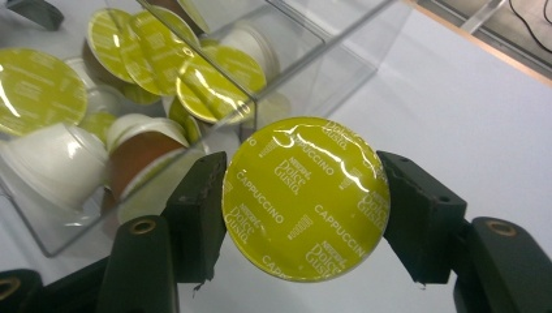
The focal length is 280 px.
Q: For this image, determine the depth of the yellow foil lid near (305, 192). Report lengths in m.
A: Around 0.085 metres
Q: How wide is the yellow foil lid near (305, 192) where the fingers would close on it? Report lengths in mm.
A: Around 50 millimetres
